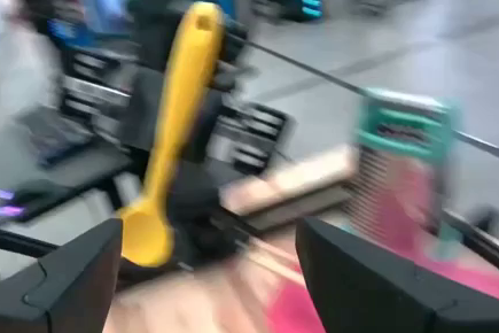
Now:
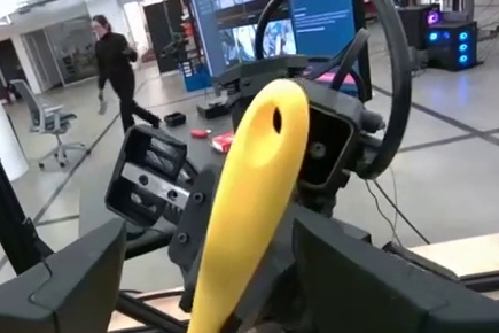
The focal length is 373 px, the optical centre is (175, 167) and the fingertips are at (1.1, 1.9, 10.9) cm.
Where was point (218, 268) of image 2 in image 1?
[175, 138]
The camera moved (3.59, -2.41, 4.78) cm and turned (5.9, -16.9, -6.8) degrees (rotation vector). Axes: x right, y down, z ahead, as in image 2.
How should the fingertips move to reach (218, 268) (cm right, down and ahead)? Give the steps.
Same point in image 1: (175, 138)
Lens distortion: small
With the camera's turn undone = (175, 138) rotated by (-5.9, 16.9, 6.8) degrees = (289, 183)
Parallax in y = 183 - 268 = -85 px
Pixels from centre = 183 - 167 = 16 px
Depth = (focal length · move down - pixels from centre · move ahead) / parallax = (373 · (-2.41) - 16 · 4.78) / (-85) = (-898.93 - 76.48) / (-85) = -975.41 / (-85) = 11.5 cm
Right of the camera = (x - centre x) · depth / focal length = (218 - 175) · 11.5 / 373 = 1.3 cm
Down from the camera = (y - centre y) · depth / focal length = (268 - 167) · 11.5 / 373 = 3.1 cm
From the fingertips = (right, down, depth) - fingertips = (1.3, 3.1, 11.5) - (1.1, 1.9, 10.9) = (0.2, 1.2, 0.6) cm
Would closing now pinch that exact spot? maybe
